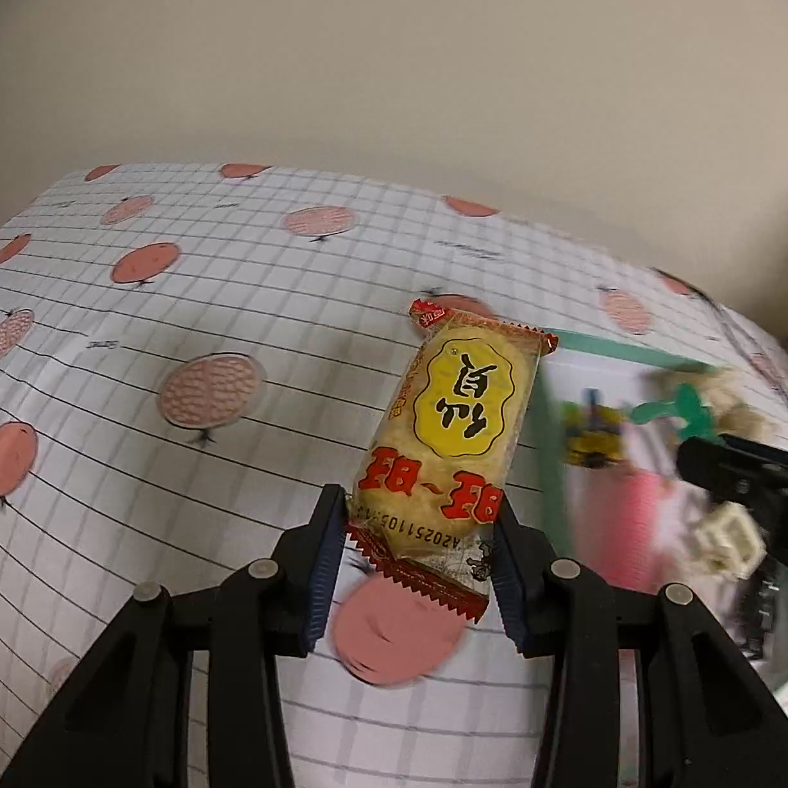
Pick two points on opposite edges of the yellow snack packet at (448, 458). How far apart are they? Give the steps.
Actual size ≈ 3.9 cm
Endpoints: (374, 439), (505, 474)
Apparent size = sqrt((505 - 374)^2 + (474 - 439)^2) = 136 px
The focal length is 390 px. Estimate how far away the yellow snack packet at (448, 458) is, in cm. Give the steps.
Depth = focal length * actual size / apparent size = 390 * 3.9 / 136 = 11.2 cm
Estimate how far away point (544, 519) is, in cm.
21.0
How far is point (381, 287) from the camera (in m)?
0.302
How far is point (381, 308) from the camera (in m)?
0.289
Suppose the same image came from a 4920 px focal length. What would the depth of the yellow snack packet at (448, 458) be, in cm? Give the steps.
Depth = focal length * actual size / apparent size = 4920 * 3.9 / 136 = 141.1 cm
